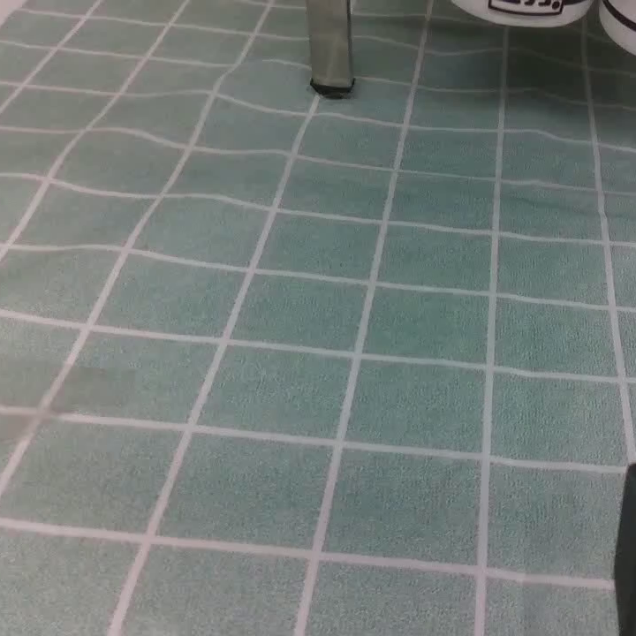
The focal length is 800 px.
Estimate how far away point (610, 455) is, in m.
0.265
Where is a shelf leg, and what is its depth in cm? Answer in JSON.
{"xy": [331, 45], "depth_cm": 39.6}
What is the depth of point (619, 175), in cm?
38.2
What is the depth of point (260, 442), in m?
0.260
